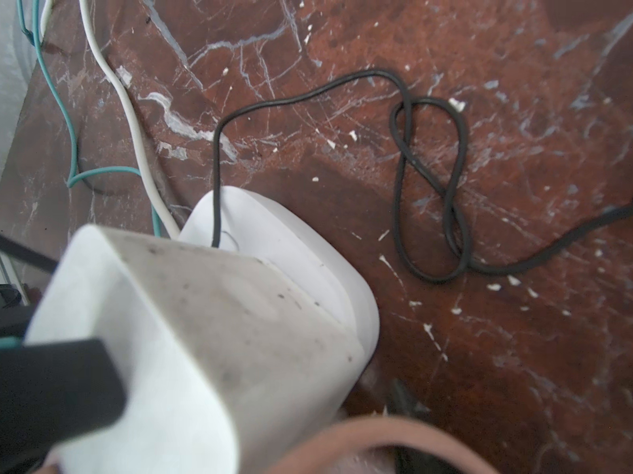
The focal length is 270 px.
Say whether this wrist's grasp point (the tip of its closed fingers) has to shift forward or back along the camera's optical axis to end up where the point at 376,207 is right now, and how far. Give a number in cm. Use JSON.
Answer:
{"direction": "forward", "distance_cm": 2.1}

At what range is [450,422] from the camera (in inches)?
3.74

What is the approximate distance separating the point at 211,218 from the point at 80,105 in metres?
0.263

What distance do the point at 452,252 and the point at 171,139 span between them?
190 mm

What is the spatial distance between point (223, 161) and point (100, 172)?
0.487 ft

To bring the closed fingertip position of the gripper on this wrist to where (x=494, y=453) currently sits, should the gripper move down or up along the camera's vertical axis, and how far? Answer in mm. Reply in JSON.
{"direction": "down", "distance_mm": 17}

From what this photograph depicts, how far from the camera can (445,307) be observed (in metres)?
0.099

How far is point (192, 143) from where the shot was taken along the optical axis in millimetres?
178

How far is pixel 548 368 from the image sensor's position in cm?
8.3

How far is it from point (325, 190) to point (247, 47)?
0.103 metres

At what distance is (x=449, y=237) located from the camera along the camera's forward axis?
0.321 feet

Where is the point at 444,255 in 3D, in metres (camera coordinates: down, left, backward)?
(0.007, -0.048, -0.101)

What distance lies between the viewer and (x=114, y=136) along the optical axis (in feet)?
0.751

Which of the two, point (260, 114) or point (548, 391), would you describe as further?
point (260, 114)

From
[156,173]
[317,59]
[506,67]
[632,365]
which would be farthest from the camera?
[156,173]

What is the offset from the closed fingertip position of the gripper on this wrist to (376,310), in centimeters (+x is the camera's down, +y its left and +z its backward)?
(-2.3, -2.4, -1.5)

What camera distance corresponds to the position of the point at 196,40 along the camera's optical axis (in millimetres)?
186

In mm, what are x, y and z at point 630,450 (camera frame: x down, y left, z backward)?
(56, -89, -73)

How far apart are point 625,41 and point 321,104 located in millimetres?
107

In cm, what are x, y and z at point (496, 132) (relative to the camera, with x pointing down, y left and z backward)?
(-3.6, -6.5, -9.6)

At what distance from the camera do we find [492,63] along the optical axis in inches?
3.89

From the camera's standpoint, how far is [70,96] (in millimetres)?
280

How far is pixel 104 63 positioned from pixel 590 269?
35.7 centimetres

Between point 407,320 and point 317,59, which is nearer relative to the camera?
point 407,320

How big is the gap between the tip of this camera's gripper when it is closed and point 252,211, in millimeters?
67

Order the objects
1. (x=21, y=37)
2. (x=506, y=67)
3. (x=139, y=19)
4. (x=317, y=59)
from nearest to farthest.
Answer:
(x=506, y=67) → (x=317, y=59) → (x=139, y=19) → (x=21, y=37)

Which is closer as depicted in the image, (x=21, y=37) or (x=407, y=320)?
(x=407, y=320)
